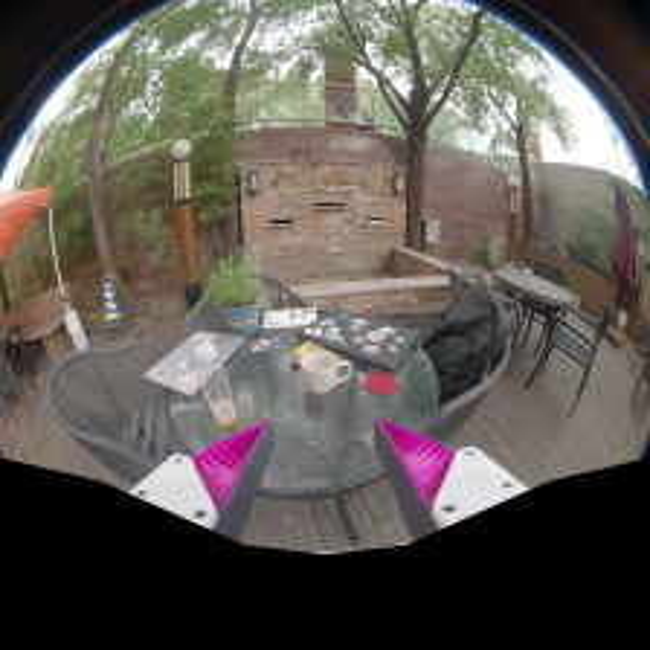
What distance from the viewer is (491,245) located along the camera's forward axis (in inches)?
159.07

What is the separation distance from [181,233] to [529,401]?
3.681 meters

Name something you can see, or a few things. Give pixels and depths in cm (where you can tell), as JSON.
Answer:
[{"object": "potted green plant", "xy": [233, 288], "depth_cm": 87.2}, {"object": "pinkish drink", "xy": [221, 413], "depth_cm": 50.5}, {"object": "brick wall", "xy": [320, 181], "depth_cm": 319.2}, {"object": "white mug", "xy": [323, 369]}]

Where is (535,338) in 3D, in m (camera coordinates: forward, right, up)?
(2.311, 2.580, -0.179)

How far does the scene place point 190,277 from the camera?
2541mm

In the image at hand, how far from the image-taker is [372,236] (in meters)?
3.738

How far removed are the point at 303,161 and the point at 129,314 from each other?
3192mm

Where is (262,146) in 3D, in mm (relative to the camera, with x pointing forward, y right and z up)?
(2802, -890, 2461)

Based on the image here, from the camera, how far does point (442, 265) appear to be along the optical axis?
2.994 metres

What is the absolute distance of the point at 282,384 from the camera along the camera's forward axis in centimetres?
67.2

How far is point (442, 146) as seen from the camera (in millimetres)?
3108

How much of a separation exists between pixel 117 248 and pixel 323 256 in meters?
3.114

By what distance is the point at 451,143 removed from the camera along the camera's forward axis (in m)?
3.090

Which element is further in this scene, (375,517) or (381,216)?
(381,216)

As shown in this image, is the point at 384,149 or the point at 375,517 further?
the point at 384,149

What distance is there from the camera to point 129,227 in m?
2.397

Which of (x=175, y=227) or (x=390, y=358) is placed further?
(x=175, y=227)

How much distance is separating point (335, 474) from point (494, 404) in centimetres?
167.8
